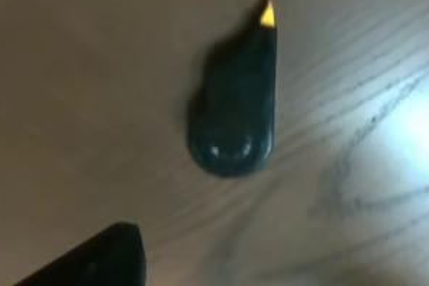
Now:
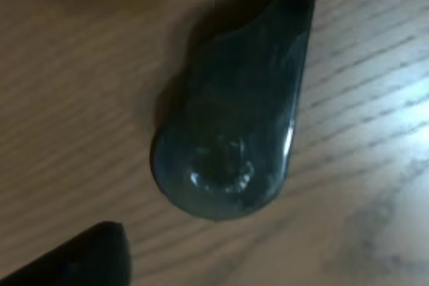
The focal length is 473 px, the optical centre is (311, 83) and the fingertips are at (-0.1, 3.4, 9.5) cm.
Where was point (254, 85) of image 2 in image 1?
[246, 90]
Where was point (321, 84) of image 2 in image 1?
[288, 85]
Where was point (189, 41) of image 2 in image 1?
[203, 65]
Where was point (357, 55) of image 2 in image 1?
[309, 63]
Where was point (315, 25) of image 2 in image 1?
[279, 48]
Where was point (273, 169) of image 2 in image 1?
[264, 143]
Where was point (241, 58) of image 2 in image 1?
[236, 73]
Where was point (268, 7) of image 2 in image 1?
[250, 40]
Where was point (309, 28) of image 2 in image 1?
[275, 50]
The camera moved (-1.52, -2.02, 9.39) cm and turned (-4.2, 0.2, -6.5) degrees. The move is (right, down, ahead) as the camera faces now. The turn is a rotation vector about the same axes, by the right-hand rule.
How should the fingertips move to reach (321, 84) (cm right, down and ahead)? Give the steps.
In image 1: (288, 85)
Lens distortion: small
With the camera's turn undone = (288, 85) rotated by (4.2, -0.2, 6.5) degrees = (288, 48)
Shift in y = 48 - 84 = -36 px
Pixels from centre = 48 - 83 = -35 px
Depth = (focal length × move down - pixels from centre × move ahead) / shift = (473 × (-2.02) - (-35) × 9.39) / (-36) = (-955.46 - (-328.65)) / (-36) = -626.81 / (-36) = 17.4 cm
Right of the camera = (x - centre x) × depth / focal length = (321 - 311) × 17.4 / 473 = 0.4 cm
Down from the camera = (y - centre y) × depth / focal length = (84 - 83) × 17.4 / 473 = 0.0 cm
Offset = (right, down, depth) - fingertips = (0.4, 0.0, 17.4) - (-0.1, 3.4, 9.5) = (0.5, -3.4, 7.9) cm
Is that point where the fingertips would close? no
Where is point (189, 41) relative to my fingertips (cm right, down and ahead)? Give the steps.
In image 1: (203, 65)
Lens distortion: small
With the camera's turn undone = (203, 65) rotated by (4.2, -0.2, 6.5) degrees = (205, 18)
Shift in y = 18 - 41 = -23 px
Pixels from centre = 18 - 83 = -65 px
Depth = (focal length × move down - pixels from centre × move ahead) / shift = (473 × (-2.02) - (-65) × 9.39) / (-23) = (-955.46 - (-610.35)) / (-23) = -345.11 / (-23) = 15.0 cm
Right of the camera = (x - centre x) × depth / focal length = (189 - 311) × 15.0 / 473 = -3.9 cm
Down from the camera = (y - centre y) × depth / focal length = (41 - 83) × 15.0 / 473 = -1.3 cm
Offset = (right, down, depth) - fingertips = (-3.9, -1.3, 15.0) - (-0.1, 3.4, 9.5) = (-3.8, -4.7, 5.5) cm
Is that point where the fingertips would close? no
